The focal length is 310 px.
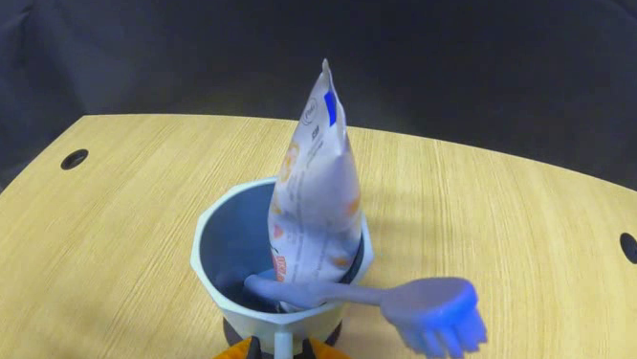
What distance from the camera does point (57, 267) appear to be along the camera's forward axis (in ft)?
0.613

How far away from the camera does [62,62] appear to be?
0.359 metres

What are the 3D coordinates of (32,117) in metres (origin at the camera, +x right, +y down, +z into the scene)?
(-0.636, -0.191, 0.458)

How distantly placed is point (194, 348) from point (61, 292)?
137 millimetres

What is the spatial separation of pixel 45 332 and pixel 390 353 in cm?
25.7

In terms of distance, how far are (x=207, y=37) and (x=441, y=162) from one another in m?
0.305

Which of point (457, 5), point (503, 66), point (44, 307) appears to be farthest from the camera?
point (503, 66)

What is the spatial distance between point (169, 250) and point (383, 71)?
0.288m

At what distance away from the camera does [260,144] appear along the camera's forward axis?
0.326 metres

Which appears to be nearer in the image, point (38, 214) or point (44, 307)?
point (44, 307)

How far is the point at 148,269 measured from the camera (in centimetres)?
19.7

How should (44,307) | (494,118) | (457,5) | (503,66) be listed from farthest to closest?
1. (494,118)
2. (503,66)
3. (457,5)
4. (44,307)

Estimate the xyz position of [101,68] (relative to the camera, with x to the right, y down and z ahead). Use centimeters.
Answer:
(-33.1, -21.5, 36.9)

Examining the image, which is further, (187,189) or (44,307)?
(187,189)

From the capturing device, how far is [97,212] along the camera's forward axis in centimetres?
24.2

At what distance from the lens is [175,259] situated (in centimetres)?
20.5

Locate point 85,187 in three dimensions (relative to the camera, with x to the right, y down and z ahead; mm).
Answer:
(-261, 3, 274)

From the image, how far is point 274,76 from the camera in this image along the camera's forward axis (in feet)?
1.142

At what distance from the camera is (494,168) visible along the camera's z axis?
293mm

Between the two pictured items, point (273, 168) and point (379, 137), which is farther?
point (379, 137)

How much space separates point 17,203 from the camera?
251 millimetres

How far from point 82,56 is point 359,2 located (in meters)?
0.425

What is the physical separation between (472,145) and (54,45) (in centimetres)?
66.7
